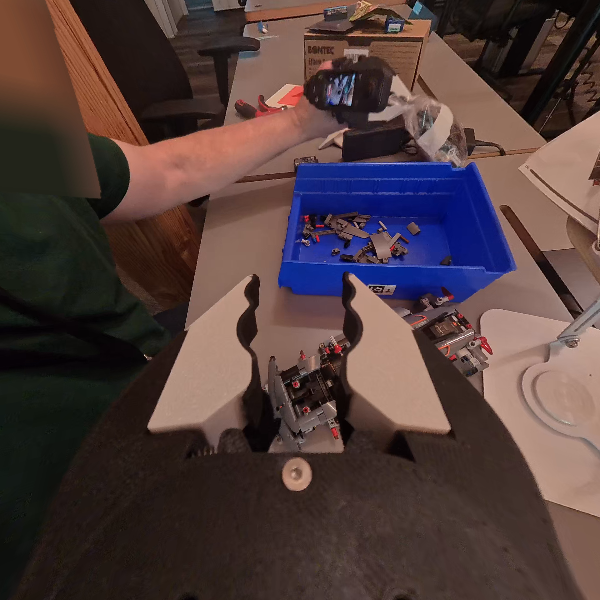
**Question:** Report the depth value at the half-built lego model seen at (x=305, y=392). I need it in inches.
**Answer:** 12.2

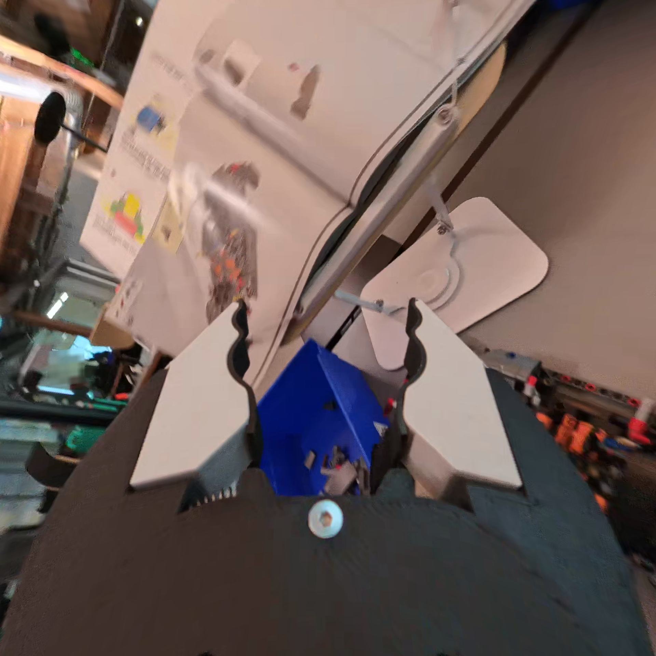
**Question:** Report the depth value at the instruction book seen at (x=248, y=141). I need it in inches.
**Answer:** 10.0

